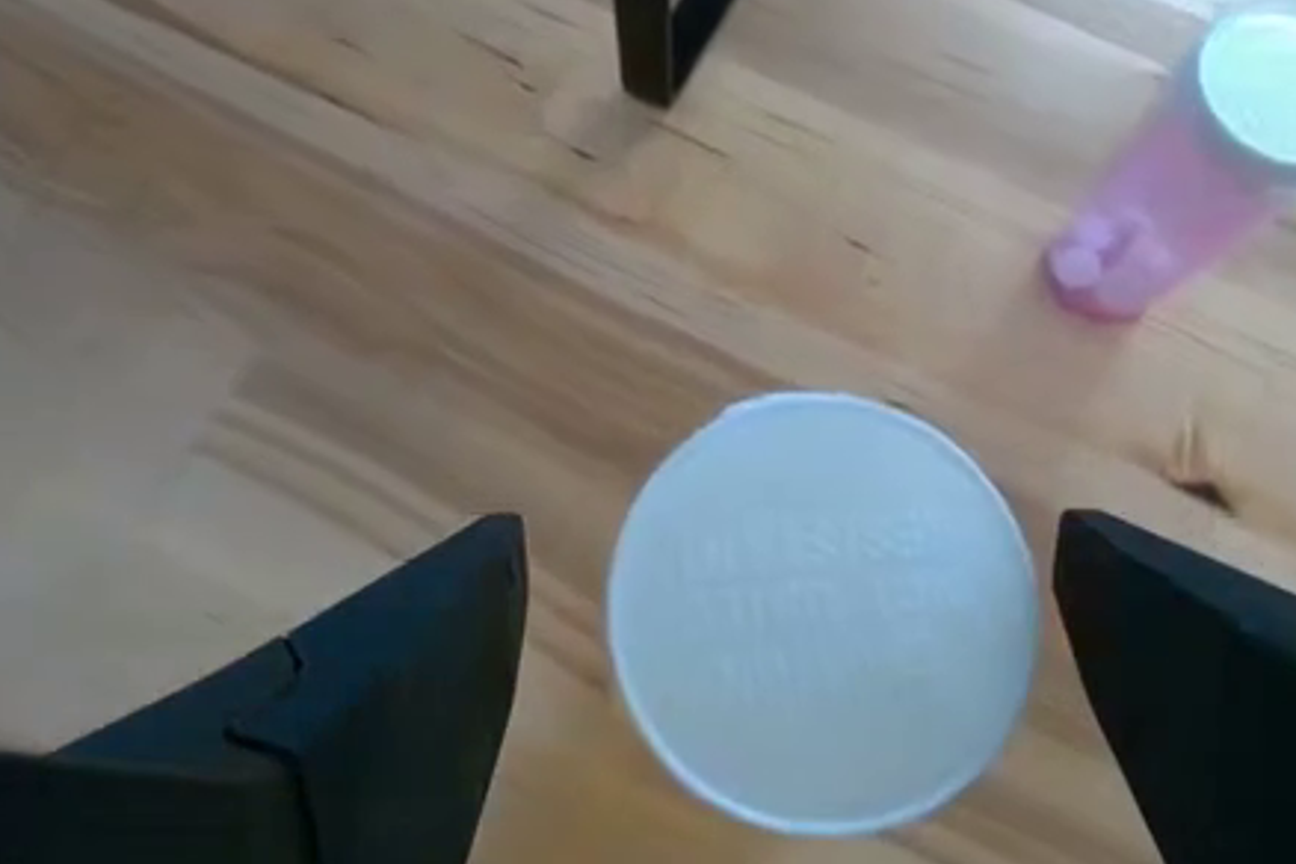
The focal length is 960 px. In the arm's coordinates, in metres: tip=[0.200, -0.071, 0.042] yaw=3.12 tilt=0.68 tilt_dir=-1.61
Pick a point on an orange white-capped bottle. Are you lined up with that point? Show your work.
Orange white-capped bottle: at (824, 611)
Where the gripper would land if lowered vertically: (801, 550)
Offset right in the image ≈ 0.000 m
Offset up in the image ≈ -0.008 m
Image right, in the arm's axes = (cos(yaw), sin(yaw)) = (cos(3.12), sin(3.12)) = (-1.000, 0.022)
Image up, in the arm's axes = (-sin(yaw), cos(yaw)) = (-0.022, -1.000)
Move = offset right · image right + offset up · image up = 0.000 · (-1.000, 0.022) + (-0.008) · (-0.022, -1.000) = (0.000, 0.008) m
Goal = tip + move = (0.200, -0.071) + (0.000, 0.008) = (0.200, -0.063) m
Distance to move = √(0.000² + 0.008²) = 0.008 m
Lined up (within 0.02 m)? 0.008 < 0.02, so yes
